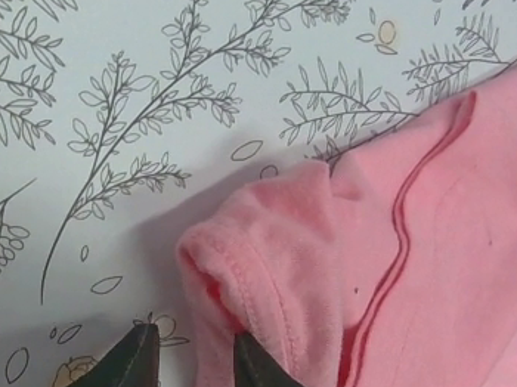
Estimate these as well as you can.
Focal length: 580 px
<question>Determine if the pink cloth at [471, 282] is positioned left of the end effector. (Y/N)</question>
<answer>N</answer>
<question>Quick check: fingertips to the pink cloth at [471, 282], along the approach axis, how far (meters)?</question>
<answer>0.052 m from the fingertips.</answer>
